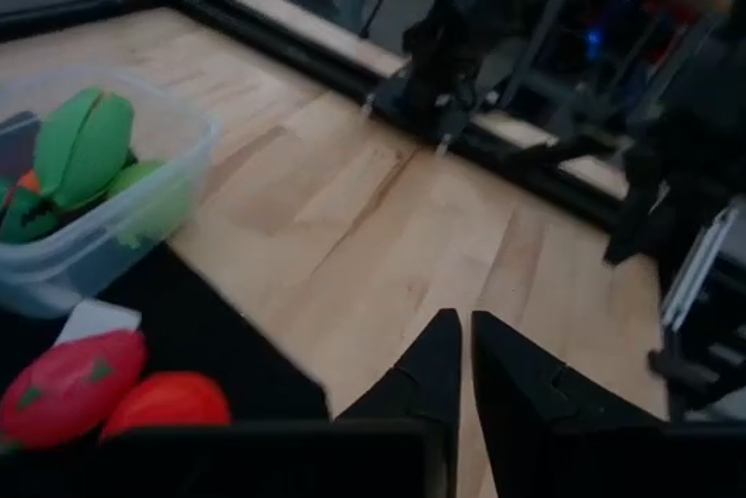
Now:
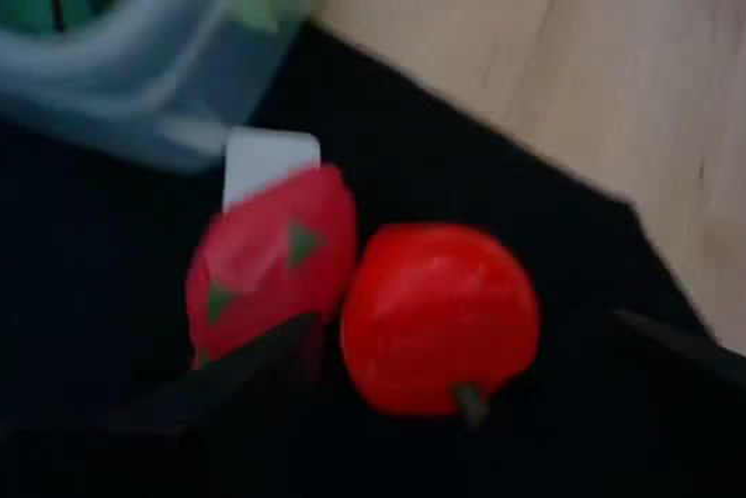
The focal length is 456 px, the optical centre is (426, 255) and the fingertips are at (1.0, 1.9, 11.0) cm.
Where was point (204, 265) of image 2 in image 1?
[29, 375]
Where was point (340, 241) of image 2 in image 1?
[127, 374]
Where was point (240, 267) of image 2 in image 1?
[54, 379]
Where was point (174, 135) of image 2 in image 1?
[43, 297]
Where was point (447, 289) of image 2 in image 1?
[173, 409]
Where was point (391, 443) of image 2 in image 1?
out of view
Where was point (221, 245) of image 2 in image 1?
[45, 365]
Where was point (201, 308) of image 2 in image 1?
[14, 400]
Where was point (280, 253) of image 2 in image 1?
[84, 375]
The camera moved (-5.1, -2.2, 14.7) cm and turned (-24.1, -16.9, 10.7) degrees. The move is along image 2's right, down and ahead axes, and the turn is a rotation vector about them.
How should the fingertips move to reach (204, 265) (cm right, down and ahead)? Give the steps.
Match in image 1: (29, 375)
Lens distortion: small
With the camera's turn undone = (29, 375) rotated by (24.1, 16.9, -10.7) degrees = (238, 222)
Shift in y = 222 - 265 = -43 px
Pixels from centre = 222 - 255 = -33 px
Depth = (focal length × move down - pixels from centre × move ahead) / shift = (456 × (-2.2) - (-33) × 14.7) / (-43) = (-1003.2 - (-485.1)) / (-43) = -518.1 / (-43) = 12.0 cm
Right of the camera = (x - centre x) × depth / focal length = (204 - 426) × 12.0 / 456 = -5.8 cm
Down from the camera = (y - centre y) × depth / focal length = (265 - 255) × 12.0 / 456 = 0.3 cm
Offset = (right, down, depth) - fingertips = (-5.8, 0.3, 12.0) - (1.0, 1.9, 11.0) = (-6.8, -1.6, 1.0) cm
Between the fingers? no
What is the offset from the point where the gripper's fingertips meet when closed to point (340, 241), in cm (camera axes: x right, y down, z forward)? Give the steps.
Match in image 1: (127, 374)
Lens distortion: small, but there's too little parallax to triangulate reliably
Estimated depth ≈ 13.7 cm
Right of the camera = (x - centre x) × depth / focal length = (340 - 426) × 13.7 / 456 = -2.6 cm
Down from the camera = (y - centre y) × depth / focal length = (241 - 255) × 13.7 / 456 = -0.4 cm
Offset = (right, down, depth) - fingertips = (-2.6, -0.4, 13.7) - (1.0, 1.9, 11.0) = (-3.6, -2.3, 2.7) cm
Between the fingers? no
